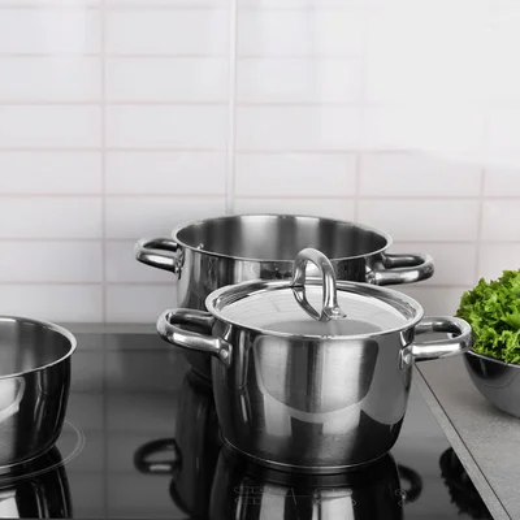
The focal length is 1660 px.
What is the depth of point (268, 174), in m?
1.76
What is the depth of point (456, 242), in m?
1.78
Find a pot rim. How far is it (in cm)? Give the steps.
Position in the image: (290, 216)
Edges: (170, 234), (391, 237)
Size in pixels = √((391 − 170)² + (237 − 234)²) = 221 px
Real size ≈ 22.0 cm
Distance from the camera = focal length × real size / size in pixels = 1660 × 22.0 / 221 = 165.2 cm
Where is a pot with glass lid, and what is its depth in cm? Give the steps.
Position in the image: (313, 365)
Edges: (160, 334), (469, 347)
Size in pixels = √((469 − 160)² + (347 − 334)²) = 309 px
Real size ≈ 25.9 cm
Distance from the camera = focal length × real size / size in pixels = 1660 × 25.9 / 309 = 139.1 cm
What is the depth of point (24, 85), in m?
1.75
